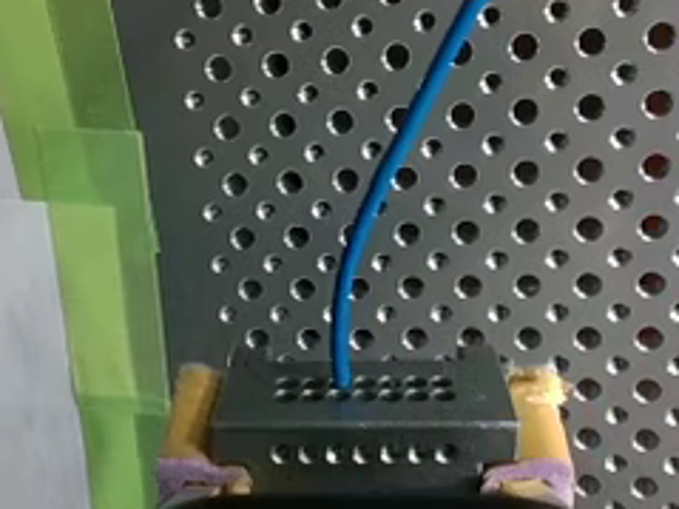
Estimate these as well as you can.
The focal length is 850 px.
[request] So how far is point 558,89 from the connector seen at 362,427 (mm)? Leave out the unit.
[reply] 189
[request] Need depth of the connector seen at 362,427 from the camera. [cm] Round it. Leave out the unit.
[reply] 10
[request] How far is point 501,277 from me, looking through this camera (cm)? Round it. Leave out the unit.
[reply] 29
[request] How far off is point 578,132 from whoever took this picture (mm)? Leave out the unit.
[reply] 263
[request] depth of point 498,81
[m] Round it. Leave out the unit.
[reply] 0.27
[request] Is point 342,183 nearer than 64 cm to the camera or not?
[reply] yes
